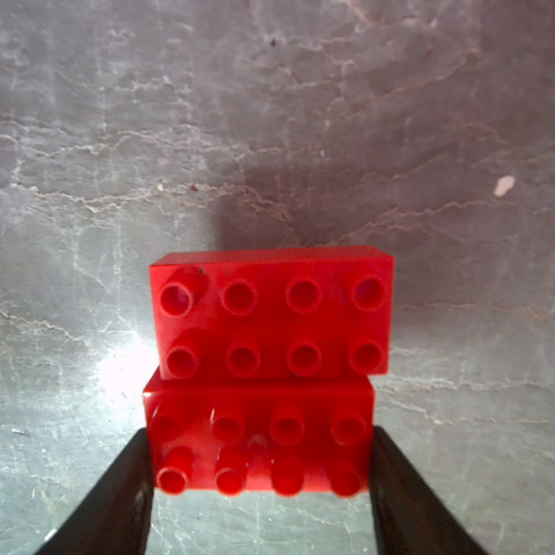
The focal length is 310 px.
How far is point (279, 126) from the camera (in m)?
0.109
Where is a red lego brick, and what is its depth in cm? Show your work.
Pixel: (281, 313)
Edge pixels: (155, 318), (390, 310)
Size in the image = √((390 - 155)² + (318 - 310)²) = 235 px
Real size ≈ 6.3 cm
Depth = focal length × real size / size in the image = 310 × 6.3 / 235 = 8.3 cm
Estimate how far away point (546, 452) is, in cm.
13.4
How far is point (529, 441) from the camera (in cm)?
13.3
